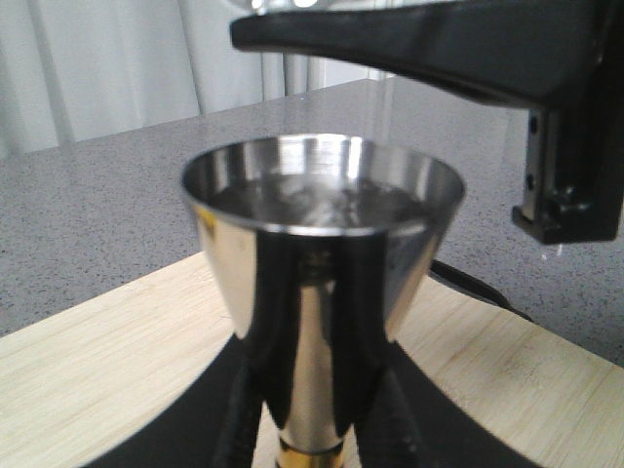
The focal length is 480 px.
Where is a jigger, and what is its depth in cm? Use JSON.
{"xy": [289, 273], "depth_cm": 6.6}
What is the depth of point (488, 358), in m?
0.26
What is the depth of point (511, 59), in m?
0.10
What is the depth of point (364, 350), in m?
0.08
